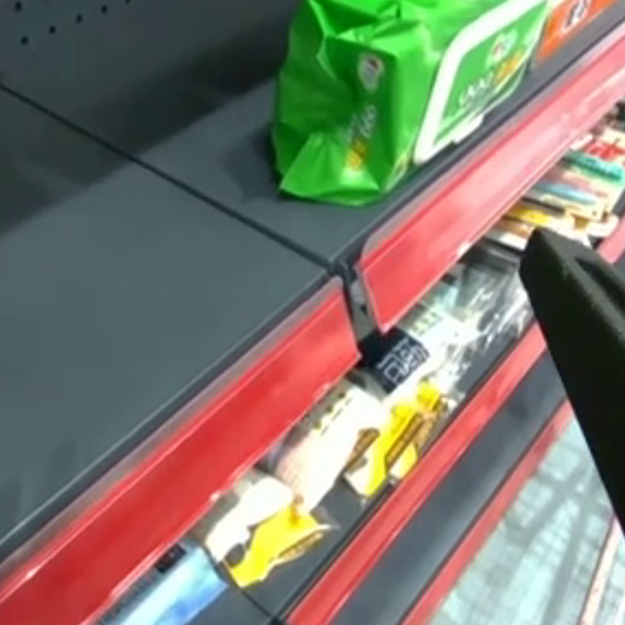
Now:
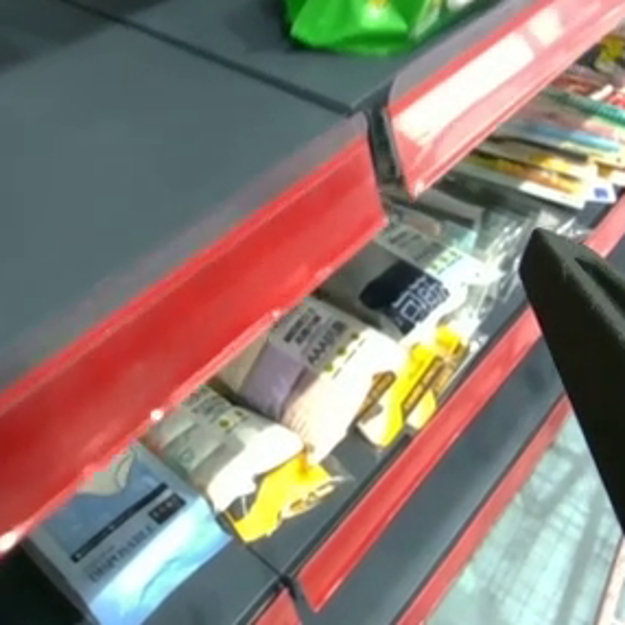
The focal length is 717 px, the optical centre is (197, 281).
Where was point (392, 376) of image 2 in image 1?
[376, 432]
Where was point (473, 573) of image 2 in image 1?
[457, 598]
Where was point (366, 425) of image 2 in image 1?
[352, 475]
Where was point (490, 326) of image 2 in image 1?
[468, 380]
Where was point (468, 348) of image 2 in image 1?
[447, 404]
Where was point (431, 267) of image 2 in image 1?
[413, 329]
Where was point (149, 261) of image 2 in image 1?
[164, 419]
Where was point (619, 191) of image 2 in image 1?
[595, 241]
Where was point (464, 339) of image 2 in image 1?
[443, 396]
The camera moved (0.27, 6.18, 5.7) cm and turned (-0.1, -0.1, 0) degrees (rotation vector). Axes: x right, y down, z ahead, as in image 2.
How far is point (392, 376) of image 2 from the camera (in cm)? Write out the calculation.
In image 1: (376, 432)
Lens distortion: small
Without the rotation = (376, 432) rotated by (0.1, 0.1, 0) degrees = (377, 431)
Shift in y = 431 − 376 = 55 px
Pixels from centre = 431 − 281 = 150 px
Depth = (focal length × move down − pixels from centre × move ahead) / shift = (717 × 6.18 − 150 × 5.7) / 55 = (4431.06 − 855) / 55 = 3576.06 / 55 = 65.0 cm
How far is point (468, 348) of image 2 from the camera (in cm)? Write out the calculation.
In image 1: (447, 404)
Lens distortion: small
Without the rotation = (447, 404) rotated by (0.1, 0.1, 0) degrees = (448, 403)
Shift in y = 403 − 348 = 55 px
Pixels from centre = 403 − 281 = 122 px
Depth = (focal length × move down − pixels from centre × move ahead) / shift = (717 × 6.18 − 122 × 5.7) / 55 = (4431.06 − 695.4) / 55 = 3735.66 / 55 = 67.9 cm
